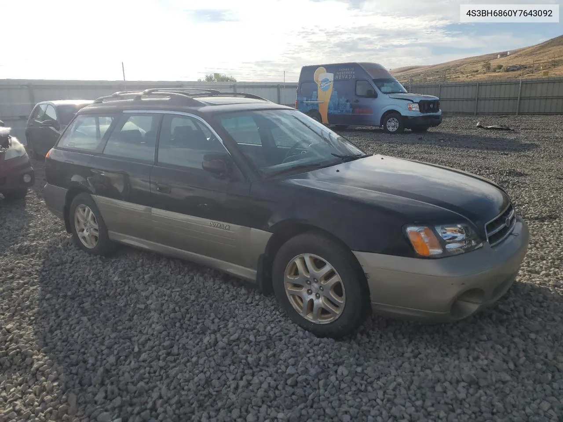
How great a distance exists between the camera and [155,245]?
425 centimetres

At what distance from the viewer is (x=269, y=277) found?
11.5ft

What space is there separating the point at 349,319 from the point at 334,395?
1.71ft

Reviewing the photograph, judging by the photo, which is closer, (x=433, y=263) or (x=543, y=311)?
(x=433, y=263)

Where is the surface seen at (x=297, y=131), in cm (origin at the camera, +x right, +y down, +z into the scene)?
(15, -75, 426)

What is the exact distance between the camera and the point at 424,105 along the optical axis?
15.2 metres

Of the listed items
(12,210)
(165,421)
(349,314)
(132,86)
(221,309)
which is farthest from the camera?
(132,86)

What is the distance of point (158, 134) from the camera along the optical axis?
4.20 m

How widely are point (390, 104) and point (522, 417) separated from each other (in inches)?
553

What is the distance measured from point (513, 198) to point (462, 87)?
19361 millimetres

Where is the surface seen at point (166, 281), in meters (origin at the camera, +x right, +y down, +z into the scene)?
(-1.08, 0.66, 4.24)

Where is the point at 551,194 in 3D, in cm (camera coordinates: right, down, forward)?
(406, -25, 680)

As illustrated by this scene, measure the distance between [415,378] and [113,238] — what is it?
3.28 metres

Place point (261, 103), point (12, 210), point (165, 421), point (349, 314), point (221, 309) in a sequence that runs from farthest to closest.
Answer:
1. point (12, 210)
2. point (261, 103)
3. point (221, 309)
4. point (349, 314)
5. point (165, 421)

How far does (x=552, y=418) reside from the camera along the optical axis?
7.77 feet

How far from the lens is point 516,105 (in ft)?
73.8

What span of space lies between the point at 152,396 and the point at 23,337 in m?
1.37

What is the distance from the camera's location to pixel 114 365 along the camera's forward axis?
303 cm

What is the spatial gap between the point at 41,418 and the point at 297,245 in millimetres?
1853

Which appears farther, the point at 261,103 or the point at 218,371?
the point at 261,103

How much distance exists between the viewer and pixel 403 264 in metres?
2.78

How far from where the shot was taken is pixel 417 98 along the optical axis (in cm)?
1512
